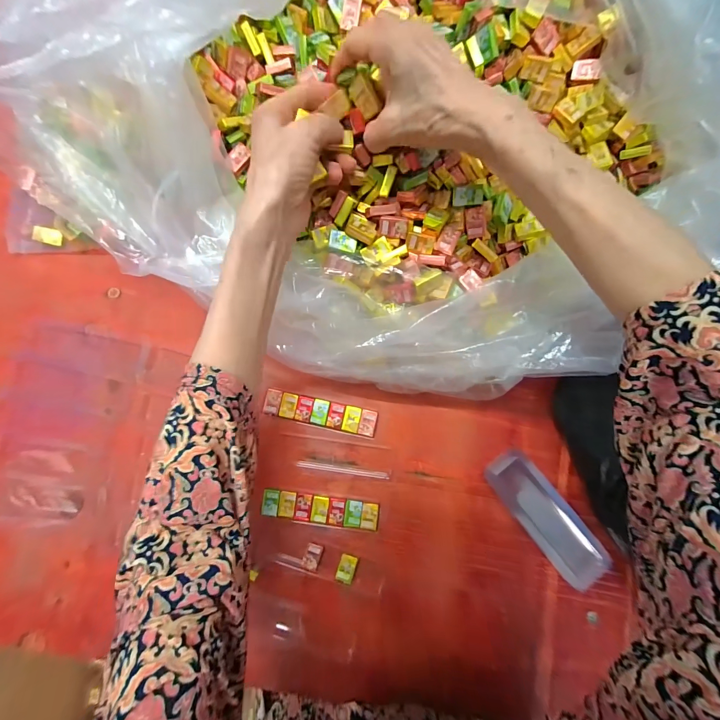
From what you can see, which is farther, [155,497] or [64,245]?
[64,245]

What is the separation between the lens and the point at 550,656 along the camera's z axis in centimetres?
33.8

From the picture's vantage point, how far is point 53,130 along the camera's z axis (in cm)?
26.4

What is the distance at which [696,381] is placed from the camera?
18.3 centimetres

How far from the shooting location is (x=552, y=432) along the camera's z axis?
355mm

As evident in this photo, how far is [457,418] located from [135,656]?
0.302 meters

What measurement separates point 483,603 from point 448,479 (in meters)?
0.128

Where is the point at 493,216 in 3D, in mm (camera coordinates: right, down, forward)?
(122, -131, 309)

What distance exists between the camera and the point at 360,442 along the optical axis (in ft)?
1.170

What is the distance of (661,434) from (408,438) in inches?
8.24

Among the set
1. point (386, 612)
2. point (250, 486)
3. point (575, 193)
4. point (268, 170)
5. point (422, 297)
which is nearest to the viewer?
point (575, 193)

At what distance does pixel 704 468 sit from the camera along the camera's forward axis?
0.557 ft

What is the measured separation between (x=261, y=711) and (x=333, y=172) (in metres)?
0.580

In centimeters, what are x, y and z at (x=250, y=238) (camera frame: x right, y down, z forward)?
(-7.2, -8.0, 22.2)

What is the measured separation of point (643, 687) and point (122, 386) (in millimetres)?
473

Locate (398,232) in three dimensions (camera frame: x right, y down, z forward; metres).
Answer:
(0.034, -0.113, 0.300)

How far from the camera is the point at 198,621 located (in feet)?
0.618

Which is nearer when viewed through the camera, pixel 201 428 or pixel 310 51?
pixel 201 428

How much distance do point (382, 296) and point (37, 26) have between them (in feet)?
0.881

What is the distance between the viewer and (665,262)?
18.0 centimetres

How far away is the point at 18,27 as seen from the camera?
7.44 inches

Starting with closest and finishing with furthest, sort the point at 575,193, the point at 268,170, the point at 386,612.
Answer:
the point at 575,193
the point at 268,170
the point at 386,612

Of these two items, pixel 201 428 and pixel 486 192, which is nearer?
pixel 201 428
